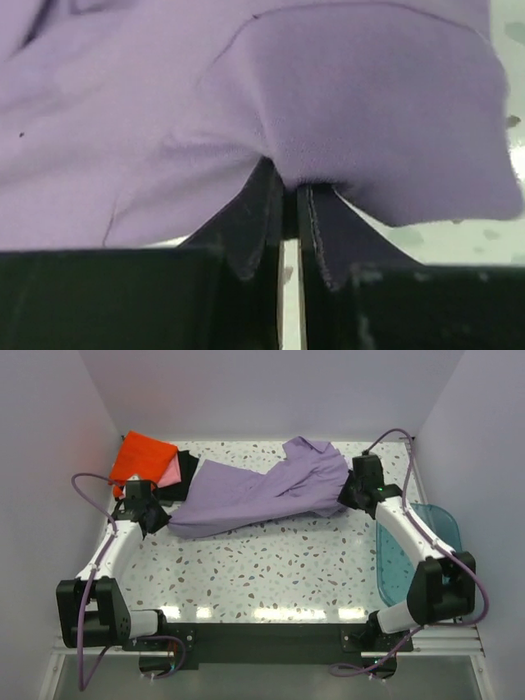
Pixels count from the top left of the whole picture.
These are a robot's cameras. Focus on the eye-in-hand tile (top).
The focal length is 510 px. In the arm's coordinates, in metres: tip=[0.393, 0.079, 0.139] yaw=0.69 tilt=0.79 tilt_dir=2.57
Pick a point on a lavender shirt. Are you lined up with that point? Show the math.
Lavender shirt: pixel (132, 45)
Spot straight below the gripper: (364, 106)
Gap right in the picture ~ -0.124 m
Gap up in the picture ~ 0.032 m
Picture right, in the arm's axes = (cos(yaw), sin(yaw)) = (cos(0.69), sin(0.69)) = (0.771, 0.637)
Picture up, in the arm's axes = (-sin(yaw), cos(yaw)) = (-0.637, 0.771)
Move = gap right * picture right + gap up * picture up = -0.124 * (0.771, 0.637) + 0.032 * (-0.637, 0.771) = (-0.116, -0.054) m
Target = tip + move = (0.393, 0.079) + (-0.116, -0.054) = (0.277, 0.025) m
Length of the move = sqrt((-0.116)**2 + (-0.054)**2) = 0.128 m
Lined up (within 0.02 m)? 0.128 >= 0.02, so no
